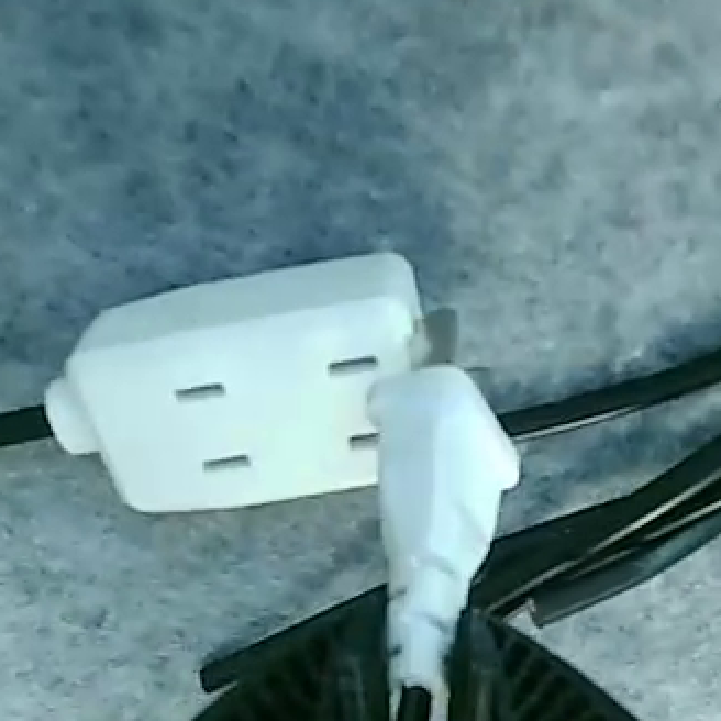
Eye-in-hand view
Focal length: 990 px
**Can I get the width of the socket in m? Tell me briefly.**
Width-wise, the socket comes in at 0.034 metres.

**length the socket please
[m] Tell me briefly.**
The real-world length of the socket comes to approximately 0.058 metres.

